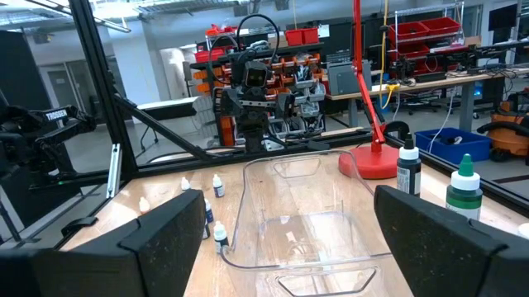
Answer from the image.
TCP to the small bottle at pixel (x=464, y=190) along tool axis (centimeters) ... 18
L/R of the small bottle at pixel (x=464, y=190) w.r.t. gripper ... right
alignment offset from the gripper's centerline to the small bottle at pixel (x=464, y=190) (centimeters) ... right: 22; down: 10
